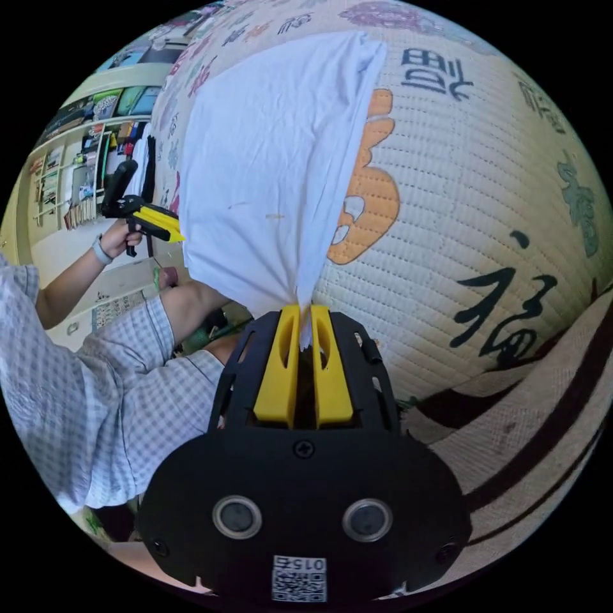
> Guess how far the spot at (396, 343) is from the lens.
approx. 129 mm
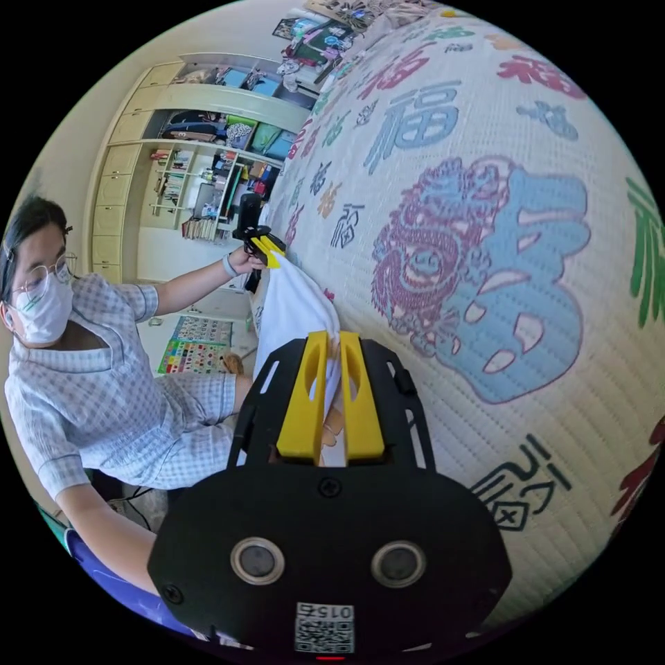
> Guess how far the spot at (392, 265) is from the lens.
approx. 140 mm
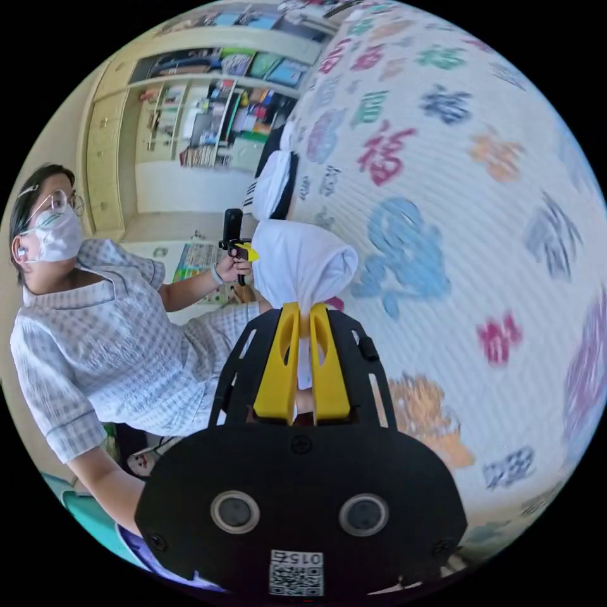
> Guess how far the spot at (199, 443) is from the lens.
approx. 41 mm
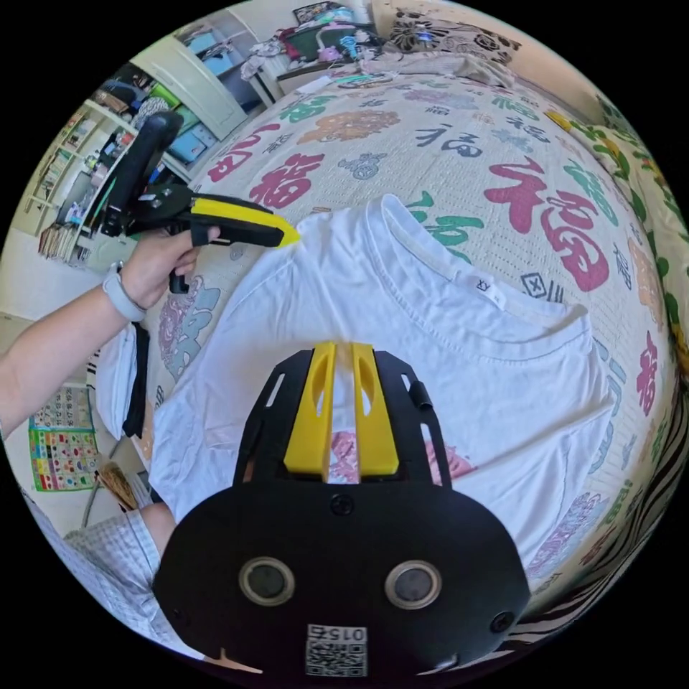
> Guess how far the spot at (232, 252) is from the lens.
approx. 267 mm
